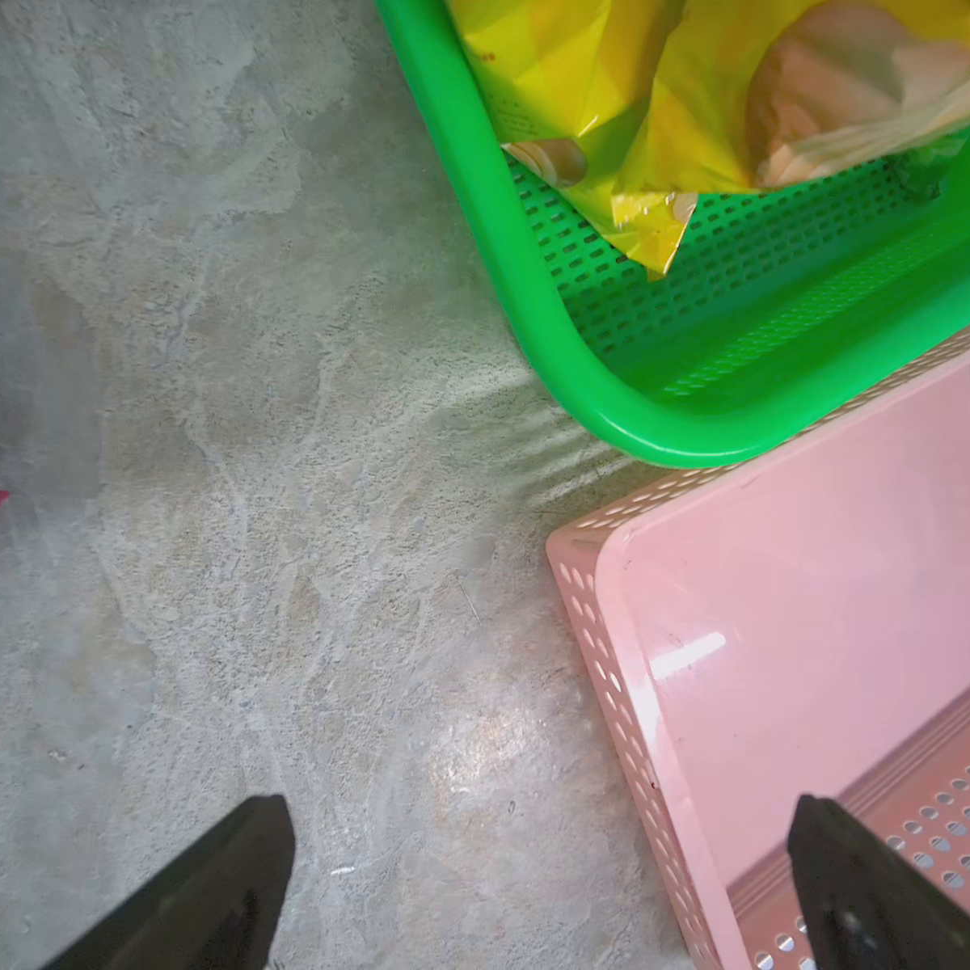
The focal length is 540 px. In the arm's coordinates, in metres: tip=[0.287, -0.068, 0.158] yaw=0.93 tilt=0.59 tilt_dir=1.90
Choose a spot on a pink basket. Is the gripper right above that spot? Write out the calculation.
Pink basket: at (858, 617)
Going straight down, the gripper lands at: (424, 633)
Offset right in the picture ≈ 0.249 m
Offset up in the picture ≈ -0.010 m (measured parallel to the ground, though from here the point appears above the landing spot)
Picture right, in the arm's axes = (cos(yaw), sin(yaw)) = (cos(0.93), sin(0.93)) = (0.598, 0.802)
Picture up, in the arm's axes = (-sin(yaw), cos(yaw)) = (-0.802, 0.598)
Move = offset right × picture right + offset up × picture up = 0.249 × (0.598, 0.802) + (-0.010) × (-0.802, 0.598) = (0.157, 0.194) m
Goal = tip + move = (0.287, -0.068) + (0.157, 0.194) = (0.444, 0.126) m
Length of the move = √(0.157² + 0.194²) = 0.250 m
Lined up (within 0.02 m)? 0.250 ≥ 0.02, so no
